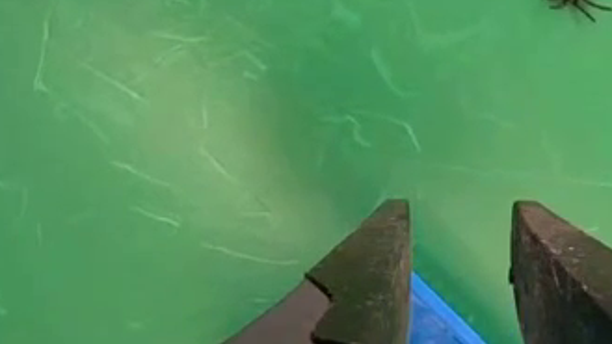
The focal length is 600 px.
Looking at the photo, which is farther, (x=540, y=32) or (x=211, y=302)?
(x=211, y=302)

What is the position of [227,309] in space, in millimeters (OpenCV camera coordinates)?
(-31, 56, 264)

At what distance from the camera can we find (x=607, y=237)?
247 millimetres

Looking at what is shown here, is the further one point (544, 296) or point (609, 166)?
point (609, 166)

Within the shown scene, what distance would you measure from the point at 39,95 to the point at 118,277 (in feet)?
0.256

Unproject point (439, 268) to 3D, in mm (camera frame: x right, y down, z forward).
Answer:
(57, 41, 255)

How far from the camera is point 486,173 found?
0.809 ft

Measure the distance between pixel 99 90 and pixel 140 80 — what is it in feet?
0.053

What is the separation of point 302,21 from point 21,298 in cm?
15.8

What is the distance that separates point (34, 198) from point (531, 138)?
7.91 inches

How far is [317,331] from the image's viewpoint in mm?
65

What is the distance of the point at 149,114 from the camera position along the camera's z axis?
9.97 inches

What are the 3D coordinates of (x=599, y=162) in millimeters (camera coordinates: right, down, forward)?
(125, -3, 242)

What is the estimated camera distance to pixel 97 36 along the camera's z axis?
250 millimetres

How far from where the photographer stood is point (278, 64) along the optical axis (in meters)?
0.246

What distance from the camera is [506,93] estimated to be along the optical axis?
241 millimetres

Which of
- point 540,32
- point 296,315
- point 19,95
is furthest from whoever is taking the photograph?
point 19,95

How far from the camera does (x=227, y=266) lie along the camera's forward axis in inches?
10.27

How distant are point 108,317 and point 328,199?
10.1 centimetres

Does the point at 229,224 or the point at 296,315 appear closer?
the point at 296,315

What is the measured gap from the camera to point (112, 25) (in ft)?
0.816

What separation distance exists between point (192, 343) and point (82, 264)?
2.12 inches

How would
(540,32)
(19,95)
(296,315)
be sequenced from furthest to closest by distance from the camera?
1. (19,95)
2. (540,32)
3. (296,315)
